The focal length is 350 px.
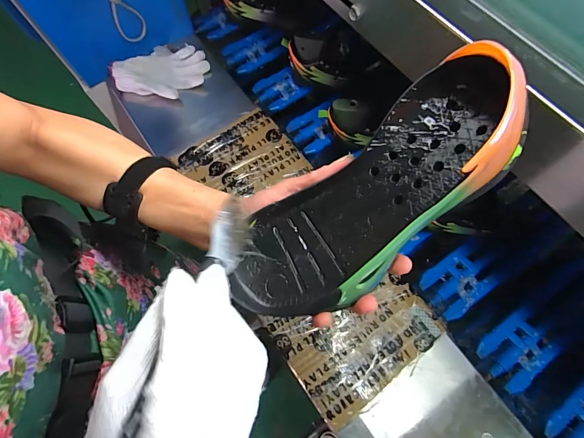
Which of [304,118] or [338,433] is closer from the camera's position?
[338,433]

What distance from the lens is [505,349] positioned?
580mm

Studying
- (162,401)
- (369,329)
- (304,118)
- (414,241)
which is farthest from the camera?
(304,118)

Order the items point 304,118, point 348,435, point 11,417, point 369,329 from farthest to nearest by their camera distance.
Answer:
point 304,118 → point 369,329 → point 348,435 → point 11,417

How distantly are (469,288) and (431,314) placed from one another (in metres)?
0.102

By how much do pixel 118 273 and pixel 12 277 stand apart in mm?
166

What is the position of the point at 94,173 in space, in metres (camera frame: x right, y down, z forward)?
(-0.181, -0.042, 0.317)

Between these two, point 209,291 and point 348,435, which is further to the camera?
point 348,435

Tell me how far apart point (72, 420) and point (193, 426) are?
0.538 feet

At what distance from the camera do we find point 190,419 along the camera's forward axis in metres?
0.172

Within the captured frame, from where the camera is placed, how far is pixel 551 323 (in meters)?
0.594

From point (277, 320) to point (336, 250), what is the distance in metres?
0.355

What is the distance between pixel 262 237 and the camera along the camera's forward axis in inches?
11.22

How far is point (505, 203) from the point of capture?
648 millimetres

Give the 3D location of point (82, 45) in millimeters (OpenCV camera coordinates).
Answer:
(-426, -352, 703)

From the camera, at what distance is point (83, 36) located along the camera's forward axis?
69.1cm

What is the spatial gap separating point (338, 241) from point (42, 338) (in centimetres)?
20.6

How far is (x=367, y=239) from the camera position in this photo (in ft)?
0.783

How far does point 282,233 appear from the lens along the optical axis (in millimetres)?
279

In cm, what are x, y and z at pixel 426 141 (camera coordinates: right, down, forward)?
(8.9, -5.1, 22.8)

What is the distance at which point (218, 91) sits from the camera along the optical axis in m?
0.776

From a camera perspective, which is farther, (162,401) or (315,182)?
(315,182)

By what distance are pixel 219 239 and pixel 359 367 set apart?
395 millimetres
